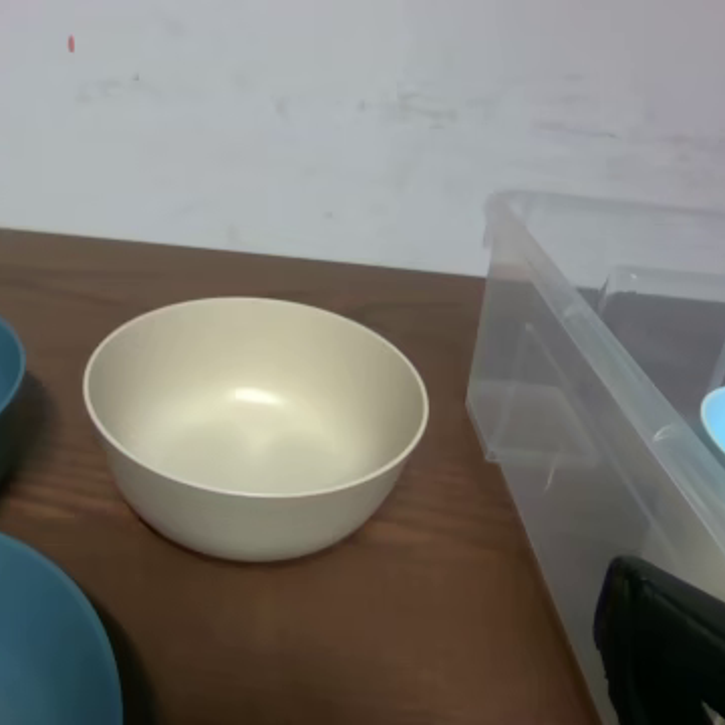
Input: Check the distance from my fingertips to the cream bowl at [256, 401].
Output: 0.295 m
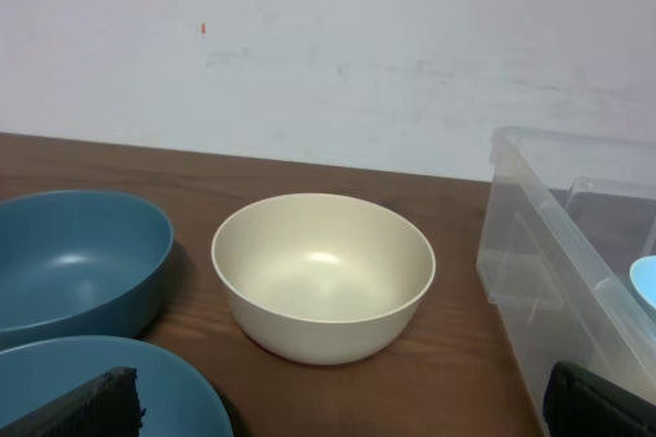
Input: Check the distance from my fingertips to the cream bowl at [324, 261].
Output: 0.295 m
